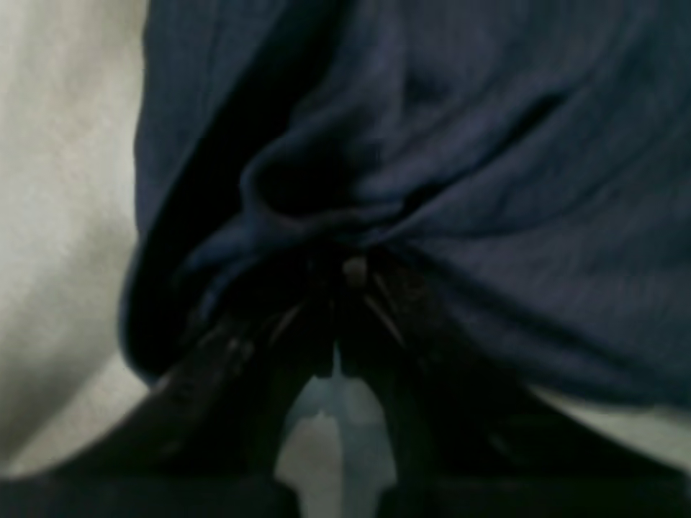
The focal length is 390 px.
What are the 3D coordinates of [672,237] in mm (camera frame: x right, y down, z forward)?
(92, -6, 110)

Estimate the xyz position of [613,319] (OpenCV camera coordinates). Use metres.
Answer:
(0.075, 0.017, 0.110)

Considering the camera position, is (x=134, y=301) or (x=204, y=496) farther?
(x=134, y=301)

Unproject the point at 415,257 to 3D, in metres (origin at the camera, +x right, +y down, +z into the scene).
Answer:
(0.019, 0.000, 0.105)

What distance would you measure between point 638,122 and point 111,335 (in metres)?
0.151

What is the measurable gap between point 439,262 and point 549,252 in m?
0.032

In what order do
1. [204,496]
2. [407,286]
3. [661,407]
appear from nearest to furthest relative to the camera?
[204,496] → [407,286] → [661,407]

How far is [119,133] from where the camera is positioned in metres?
0.096

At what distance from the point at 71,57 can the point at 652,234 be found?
0.522 feet

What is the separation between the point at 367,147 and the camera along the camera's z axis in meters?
0.102

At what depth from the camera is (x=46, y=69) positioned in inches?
3.66

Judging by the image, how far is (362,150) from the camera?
0.102 m

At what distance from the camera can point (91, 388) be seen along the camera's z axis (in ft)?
0.342

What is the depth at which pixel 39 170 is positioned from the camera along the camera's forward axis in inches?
3.76

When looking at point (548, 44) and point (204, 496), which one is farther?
point (548, 44)

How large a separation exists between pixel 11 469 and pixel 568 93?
0.595ft

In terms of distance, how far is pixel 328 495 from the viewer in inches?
4.38

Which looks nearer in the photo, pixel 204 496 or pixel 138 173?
pixel 204 496

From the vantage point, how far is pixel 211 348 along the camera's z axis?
0.069 meters

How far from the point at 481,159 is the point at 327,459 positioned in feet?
0.303

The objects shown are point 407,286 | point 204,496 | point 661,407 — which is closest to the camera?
point 204,496

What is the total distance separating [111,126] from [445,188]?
0.086 meters

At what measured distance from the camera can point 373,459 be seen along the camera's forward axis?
112mm
